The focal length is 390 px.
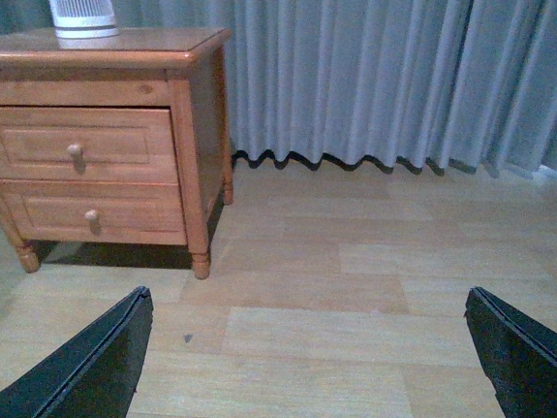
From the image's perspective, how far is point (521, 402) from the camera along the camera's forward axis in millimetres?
79

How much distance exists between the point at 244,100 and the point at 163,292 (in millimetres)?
660

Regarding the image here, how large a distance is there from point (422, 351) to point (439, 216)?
550 millimetres

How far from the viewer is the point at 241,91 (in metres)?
1.212

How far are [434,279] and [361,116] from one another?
590 millimetres

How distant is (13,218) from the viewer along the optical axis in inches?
30.77

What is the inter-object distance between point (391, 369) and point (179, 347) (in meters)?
0.402

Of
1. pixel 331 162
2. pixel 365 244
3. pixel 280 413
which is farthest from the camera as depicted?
pixel 331 162

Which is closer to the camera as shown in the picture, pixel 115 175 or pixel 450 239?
pixel 115 175

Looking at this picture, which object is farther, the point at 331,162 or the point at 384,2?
the point at 331,162

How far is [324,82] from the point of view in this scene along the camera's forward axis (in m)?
1.189

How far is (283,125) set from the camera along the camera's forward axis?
4.171ft

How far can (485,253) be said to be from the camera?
1.016m

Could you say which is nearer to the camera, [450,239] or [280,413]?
[280,413]

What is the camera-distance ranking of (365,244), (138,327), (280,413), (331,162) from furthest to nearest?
(331,162), (365,244), (280,413), (138,327)

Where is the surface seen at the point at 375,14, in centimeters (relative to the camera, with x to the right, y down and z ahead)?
(27.5, -55.4, 110.0)

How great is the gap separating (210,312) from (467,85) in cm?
102.7

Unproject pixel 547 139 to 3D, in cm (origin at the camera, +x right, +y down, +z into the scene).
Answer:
(92.7, -24.0, 132.6)

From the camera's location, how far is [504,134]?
1321 millimetres

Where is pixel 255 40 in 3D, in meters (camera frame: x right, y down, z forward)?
(-0.067, -0.485, 1.114)

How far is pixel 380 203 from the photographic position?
124.4cm

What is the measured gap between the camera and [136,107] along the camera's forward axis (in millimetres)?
711

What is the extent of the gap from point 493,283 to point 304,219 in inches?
20.31
